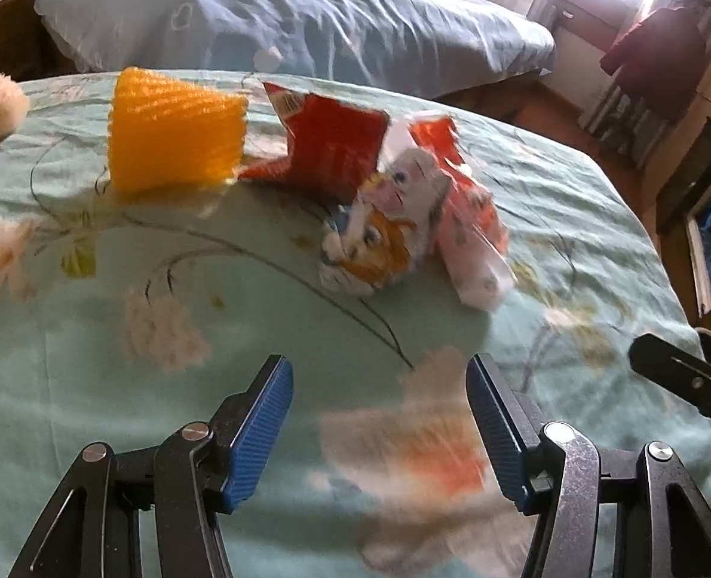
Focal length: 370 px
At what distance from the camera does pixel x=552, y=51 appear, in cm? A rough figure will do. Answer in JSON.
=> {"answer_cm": 127}
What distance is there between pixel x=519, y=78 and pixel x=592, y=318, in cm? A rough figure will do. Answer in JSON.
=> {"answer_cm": 138}
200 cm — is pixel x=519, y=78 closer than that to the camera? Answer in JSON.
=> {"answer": true}
